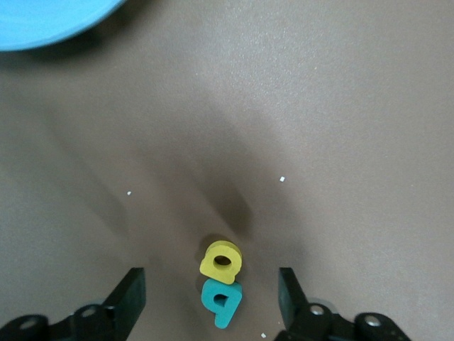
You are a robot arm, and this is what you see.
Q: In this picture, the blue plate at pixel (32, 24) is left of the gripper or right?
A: left
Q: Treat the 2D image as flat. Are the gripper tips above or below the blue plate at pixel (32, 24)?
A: below
